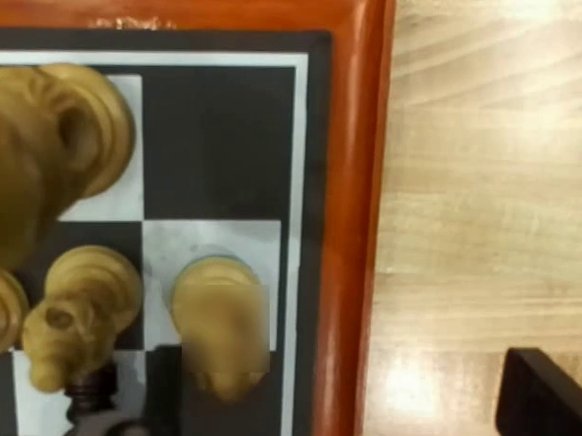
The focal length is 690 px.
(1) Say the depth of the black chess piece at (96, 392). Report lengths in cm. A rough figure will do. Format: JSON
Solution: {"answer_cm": 20}
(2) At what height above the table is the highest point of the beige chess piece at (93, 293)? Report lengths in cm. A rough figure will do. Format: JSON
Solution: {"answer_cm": 9}
